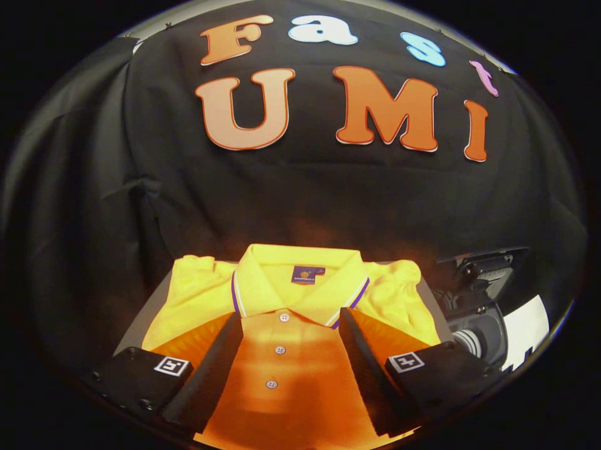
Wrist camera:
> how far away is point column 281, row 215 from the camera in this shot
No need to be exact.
715 millimeters.
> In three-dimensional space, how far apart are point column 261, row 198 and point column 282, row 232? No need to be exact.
168 millimeters.
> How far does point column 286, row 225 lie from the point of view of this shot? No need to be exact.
733 millimeters.
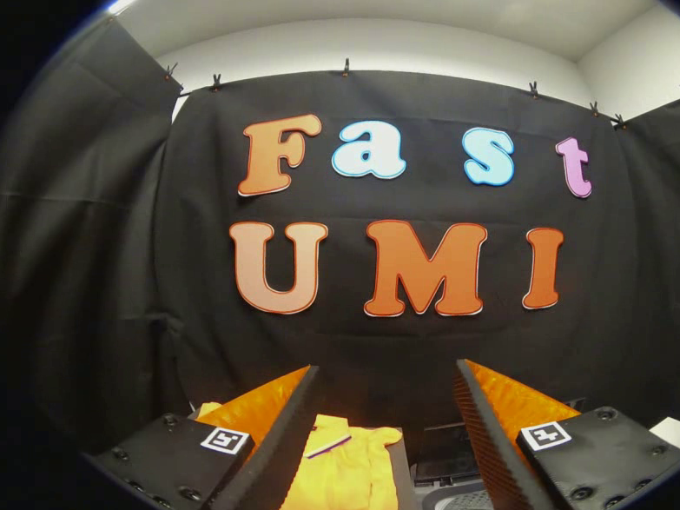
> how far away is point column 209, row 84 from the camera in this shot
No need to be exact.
912 millimeters.
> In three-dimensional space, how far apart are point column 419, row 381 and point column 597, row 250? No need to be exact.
926 millimeters.
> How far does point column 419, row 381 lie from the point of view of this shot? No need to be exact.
802 millimeters.
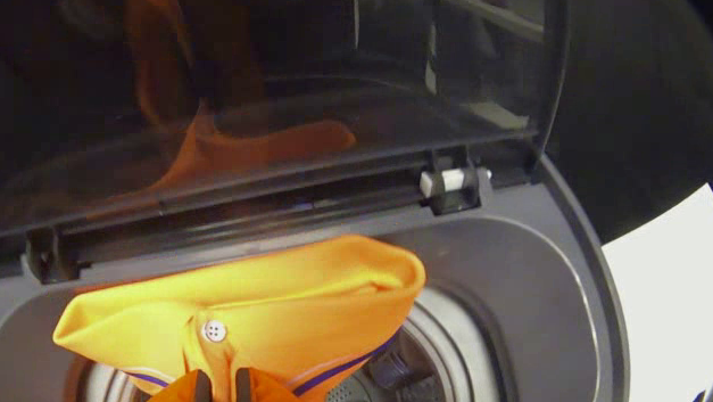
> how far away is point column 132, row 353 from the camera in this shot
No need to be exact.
126 millimeters.
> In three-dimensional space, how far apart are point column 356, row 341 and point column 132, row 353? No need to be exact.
100 millimeters.
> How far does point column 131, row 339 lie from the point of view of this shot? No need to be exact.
128 millimeters.
